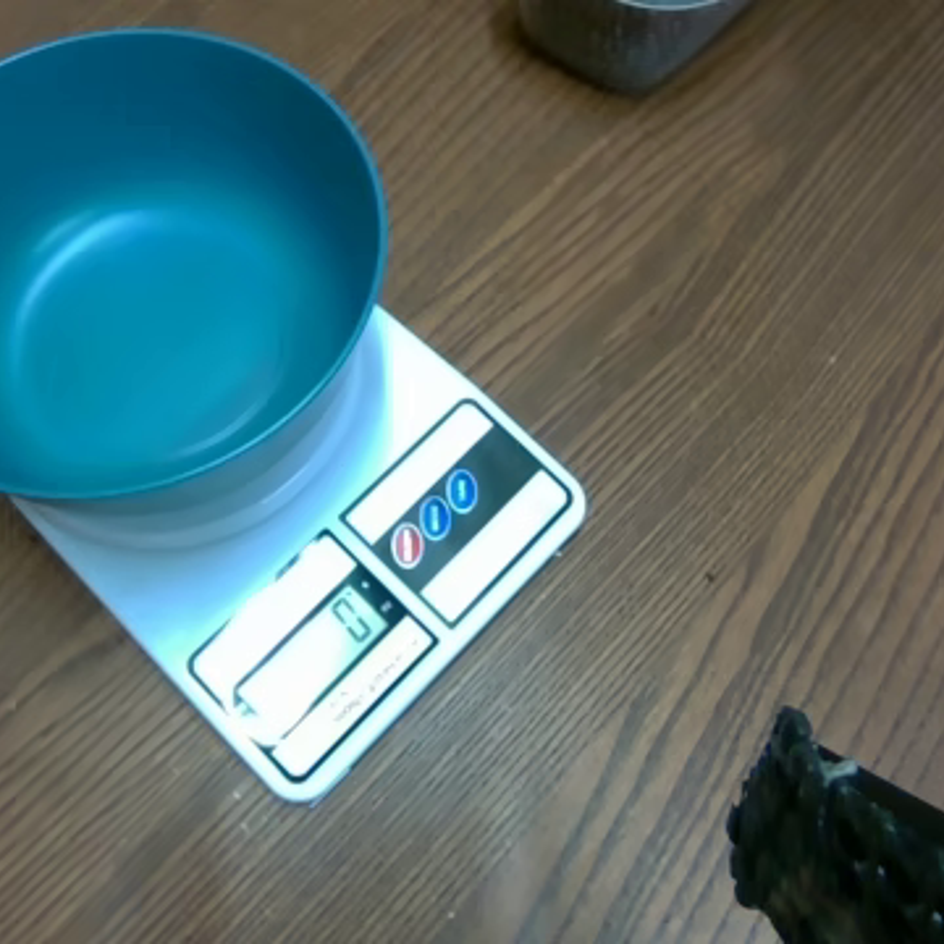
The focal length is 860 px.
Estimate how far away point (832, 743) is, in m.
0.29
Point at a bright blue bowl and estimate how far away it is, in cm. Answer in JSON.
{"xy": [108, 263], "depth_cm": 32.4}
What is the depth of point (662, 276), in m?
0.36
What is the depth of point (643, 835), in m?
0.28
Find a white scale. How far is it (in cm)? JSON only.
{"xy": [302, 588], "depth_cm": 29.6}
